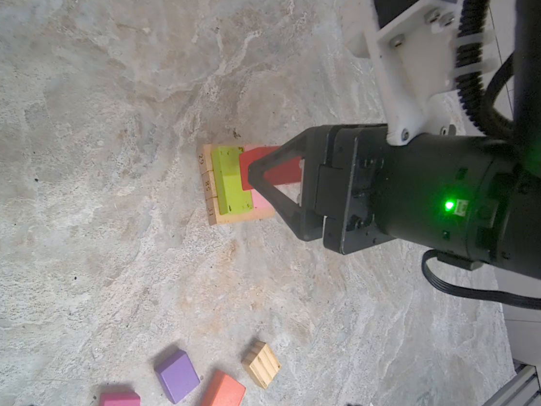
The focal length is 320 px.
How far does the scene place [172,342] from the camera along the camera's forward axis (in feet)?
0.89

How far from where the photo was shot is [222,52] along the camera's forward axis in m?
0.37

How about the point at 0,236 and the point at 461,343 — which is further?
the point at 461,343

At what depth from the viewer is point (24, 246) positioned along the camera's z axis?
8.19 inches

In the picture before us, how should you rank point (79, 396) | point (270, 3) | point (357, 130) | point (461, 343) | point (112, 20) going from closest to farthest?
point (357, 130), point (79, 396), point (112, 20), point (270, 3), point (461, 343)

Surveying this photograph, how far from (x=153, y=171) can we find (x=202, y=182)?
2.09 inches

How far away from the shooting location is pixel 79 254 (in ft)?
0.77

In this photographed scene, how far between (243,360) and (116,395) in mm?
130

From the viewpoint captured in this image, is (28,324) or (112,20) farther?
(112,20)

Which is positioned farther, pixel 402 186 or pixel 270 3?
pixel 270 3

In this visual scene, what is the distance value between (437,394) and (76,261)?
1.749 feet

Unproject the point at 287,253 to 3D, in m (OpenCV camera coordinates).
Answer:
(0.015, 0.056, 0.381)

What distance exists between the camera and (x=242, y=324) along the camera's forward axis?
1.066 ft

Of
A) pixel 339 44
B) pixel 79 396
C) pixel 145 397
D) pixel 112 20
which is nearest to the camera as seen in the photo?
pixel 79 396

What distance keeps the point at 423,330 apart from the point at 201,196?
1.289 ft

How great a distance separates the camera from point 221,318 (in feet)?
1.02

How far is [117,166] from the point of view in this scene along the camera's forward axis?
0.27 m

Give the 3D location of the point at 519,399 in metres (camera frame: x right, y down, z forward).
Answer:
(0.413, 0.321, 0.650)

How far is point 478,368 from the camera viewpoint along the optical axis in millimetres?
603

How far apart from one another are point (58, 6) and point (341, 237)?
0.29 m

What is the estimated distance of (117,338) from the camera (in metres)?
0.24

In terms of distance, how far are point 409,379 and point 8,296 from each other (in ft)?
1.64

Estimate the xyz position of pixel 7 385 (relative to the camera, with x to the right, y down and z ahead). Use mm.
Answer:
(-186, 122, 184)
